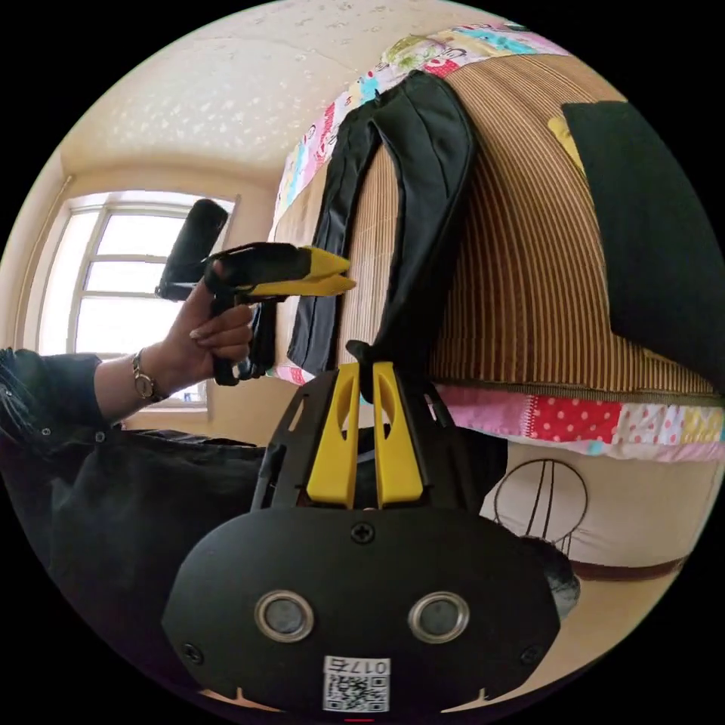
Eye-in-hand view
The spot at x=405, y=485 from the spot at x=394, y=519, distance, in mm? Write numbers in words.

sixteen millimetres

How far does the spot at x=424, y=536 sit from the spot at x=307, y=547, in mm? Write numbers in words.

twenty-nine millimetres

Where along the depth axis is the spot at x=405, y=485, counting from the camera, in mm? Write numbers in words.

sixty-two millimetres

